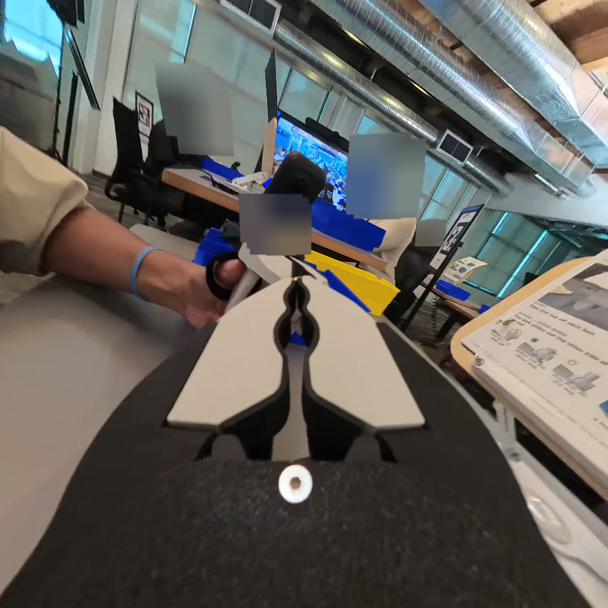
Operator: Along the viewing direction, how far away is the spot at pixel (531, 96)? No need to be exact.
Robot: Close to 280 cm.
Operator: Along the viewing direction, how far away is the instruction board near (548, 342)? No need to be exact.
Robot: Close to 32 cm.
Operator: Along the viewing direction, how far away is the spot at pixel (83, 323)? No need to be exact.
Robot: Close to 30 cm.
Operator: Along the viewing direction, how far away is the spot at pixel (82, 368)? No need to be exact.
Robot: Close to 25 cm.
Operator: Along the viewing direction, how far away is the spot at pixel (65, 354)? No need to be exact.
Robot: Close to 26 cm.
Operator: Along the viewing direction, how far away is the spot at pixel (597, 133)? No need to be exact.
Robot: Close to 295 cm.
